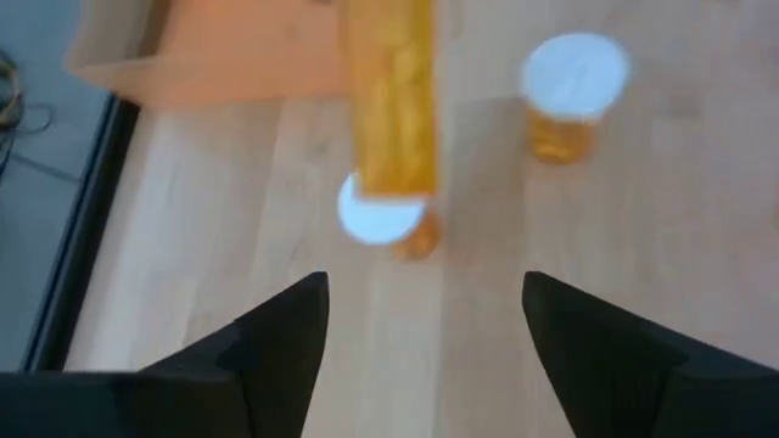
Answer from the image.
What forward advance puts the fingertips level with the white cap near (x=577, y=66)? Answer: 10.2 cm ahead.
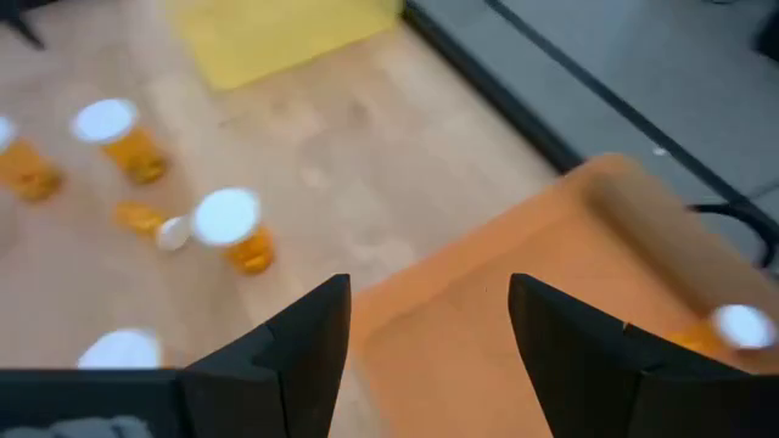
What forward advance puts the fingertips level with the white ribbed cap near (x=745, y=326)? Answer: 10.5 cm ahead.
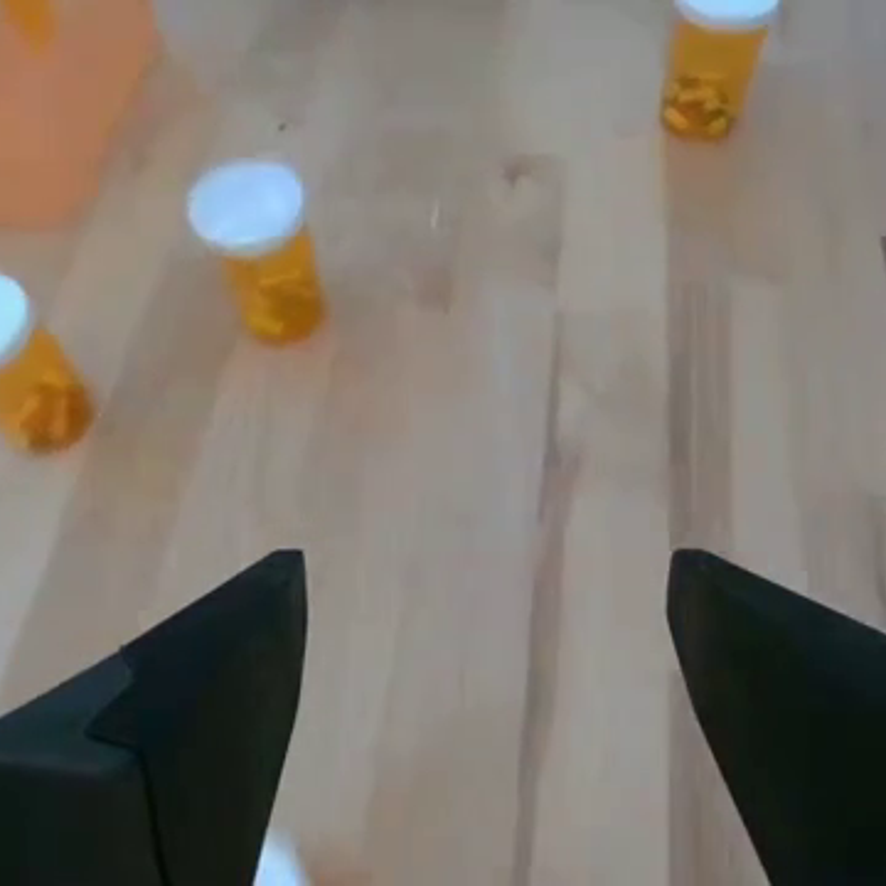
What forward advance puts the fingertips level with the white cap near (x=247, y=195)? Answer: 22.3 cm ahead.
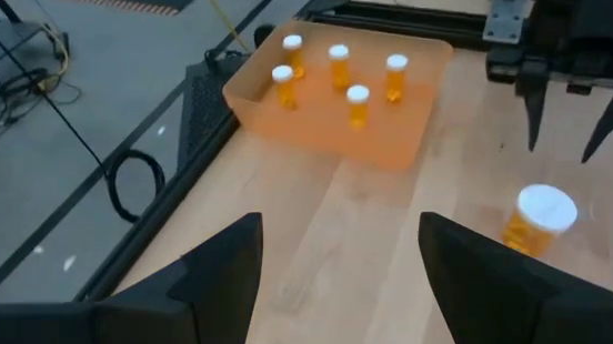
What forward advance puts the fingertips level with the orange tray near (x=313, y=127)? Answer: 31.6 cm ahead.
